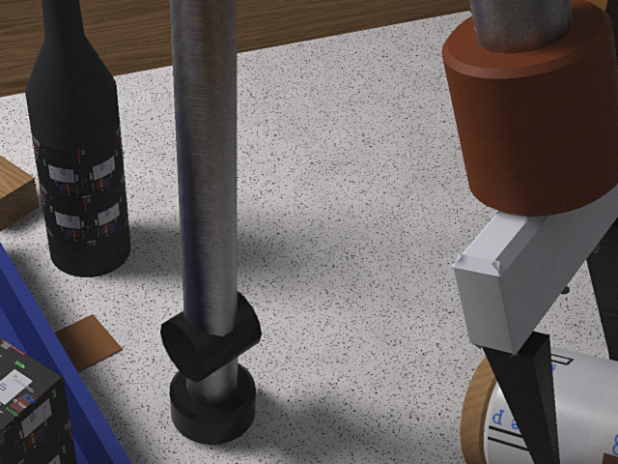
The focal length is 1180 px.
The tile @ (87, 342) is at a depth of 1033 millimetres.
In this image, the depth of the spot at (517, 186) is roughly 508 millimetres.
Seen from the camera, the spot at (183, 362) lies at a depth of 908 millimetres.
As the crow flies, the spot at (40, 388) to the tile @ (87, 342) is 287 millimetres.
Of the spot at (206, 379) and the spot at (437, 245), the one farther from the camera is the spot at (437, 245).
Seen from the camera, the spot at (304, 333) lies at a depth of 1053 millimetres.
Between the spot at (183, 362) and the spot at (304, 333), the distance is 172 millimetres.
